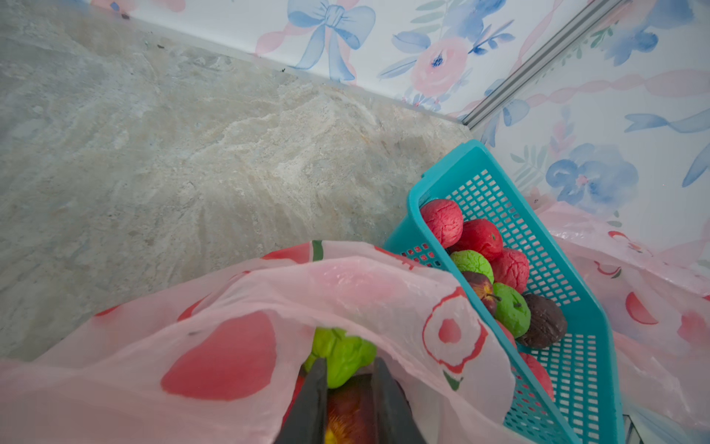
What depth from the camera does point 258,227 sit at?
0.26 m

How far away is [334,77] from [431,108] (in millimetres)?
290

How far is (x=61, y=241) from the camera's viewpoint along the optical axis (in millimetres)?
181

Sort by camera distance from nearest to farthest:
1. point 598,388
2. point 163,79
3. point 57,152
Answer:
point 57,152 < point 163,79 < point 598,388

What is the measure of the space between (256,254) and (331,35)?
35.0cm

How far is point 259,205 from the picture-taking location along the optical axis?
272 millimetres

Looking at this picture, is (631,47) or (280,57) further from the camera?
(631,47)

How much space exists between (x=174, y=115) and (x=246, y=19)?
0.18 meters

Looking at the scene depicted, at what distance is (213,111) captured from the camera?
28.8 centimetres

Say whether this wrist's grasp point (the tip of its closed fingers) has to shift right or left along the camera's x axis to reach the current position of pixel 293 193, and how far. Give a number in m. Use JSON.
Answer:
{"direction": "left", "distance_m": 0.068}

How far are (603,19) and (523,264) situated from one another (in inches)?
21.00

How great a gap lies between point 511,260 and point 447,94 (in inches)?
16.50

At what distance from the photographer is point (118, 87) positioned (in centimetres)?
24.5

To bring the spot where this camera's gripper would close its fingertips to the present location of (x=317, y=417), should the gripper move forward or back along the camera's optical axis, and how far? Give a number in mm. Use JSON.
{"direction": "back", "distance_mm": 25}

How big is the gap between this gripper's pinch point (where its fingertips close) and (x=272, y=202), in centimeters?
21.9

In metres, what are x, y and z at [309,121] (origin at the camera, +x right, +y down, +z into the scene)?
(-0.059, -0.143, 0.363)

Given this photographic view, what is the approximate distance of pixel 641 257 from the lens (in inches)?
14.95

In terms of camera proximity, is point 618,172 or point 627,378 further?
point 618,172

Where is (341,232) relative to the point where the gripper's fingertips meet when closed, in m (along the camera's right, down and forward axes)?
(-0.011, -0.042, 0.218)

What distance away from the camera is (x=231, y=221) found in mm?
250

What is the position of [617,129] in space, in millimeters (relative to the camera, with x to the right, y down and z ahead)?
(542, -183, 502)

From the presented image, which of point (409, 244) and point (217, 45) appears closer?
point (409, 244)

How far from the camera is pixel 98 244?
19.1 centimetres

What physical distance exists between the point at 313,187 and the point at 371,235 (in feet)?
0.32

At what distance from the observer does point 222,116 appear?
29.2cm

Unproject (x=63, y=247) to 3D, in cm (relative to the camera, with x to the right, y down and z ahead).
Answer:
(-20.9, 1.4, 18.1)

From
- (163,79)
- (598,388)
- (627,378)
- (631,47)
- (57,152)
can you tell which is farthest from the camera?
(631,47)
